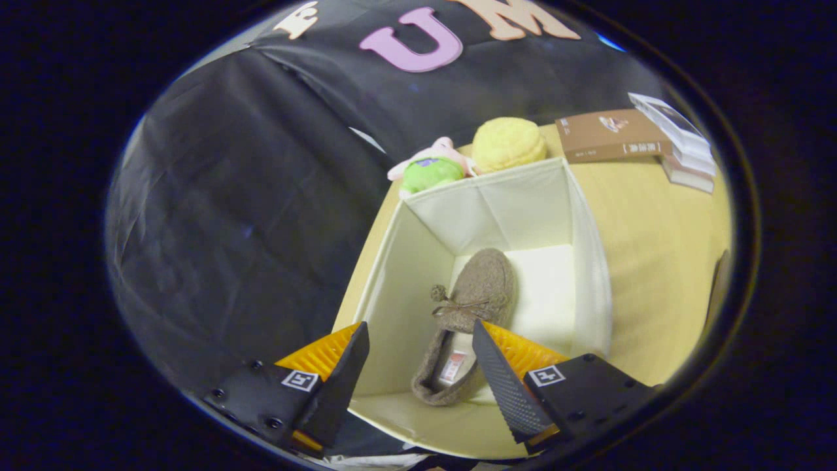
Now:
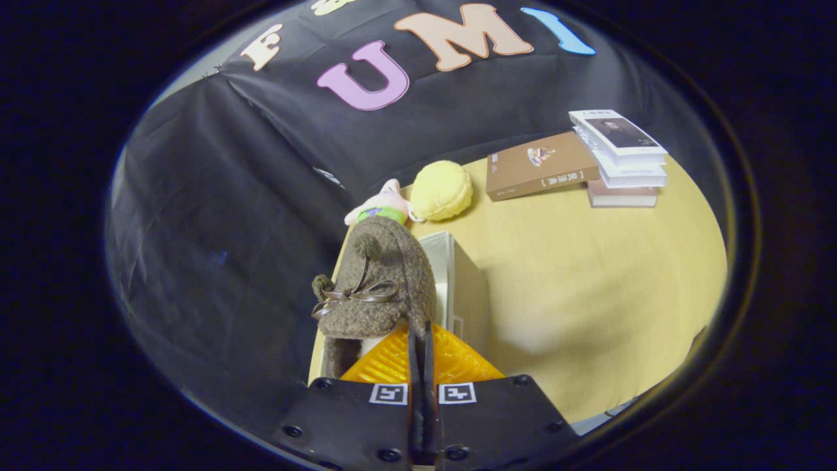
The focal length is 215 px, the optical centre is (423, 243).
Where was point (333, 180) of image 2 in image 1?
[370, 142]
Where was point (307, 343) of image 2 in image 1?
[324, 321]
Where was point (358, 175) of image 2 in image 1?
[400, 134]
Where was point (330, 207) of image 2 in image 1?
[367, 165]
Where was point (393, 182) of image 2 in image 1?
[446, 139]
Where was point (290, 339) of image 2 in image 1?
[306, 316]
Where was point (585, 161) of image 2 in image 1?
[660, 135]
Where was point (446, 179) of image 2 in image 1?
[520, 131]
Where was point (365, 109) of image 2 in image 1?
[413, 71]
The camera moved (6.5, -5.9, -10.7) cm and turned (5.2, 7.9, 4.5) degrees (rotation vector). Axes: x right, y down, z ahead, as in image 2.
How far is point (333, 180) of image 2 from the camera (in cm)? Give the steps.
In image 1: (370, 142)
Lens distortion: too large to triangulate
Estimated depth: about 90.6 cm
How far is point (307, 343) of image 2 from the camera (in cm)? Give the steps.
In image 1: (324, 321)
Lens distortion: too large to triangulate
Estimated depth: about 60.1 cm
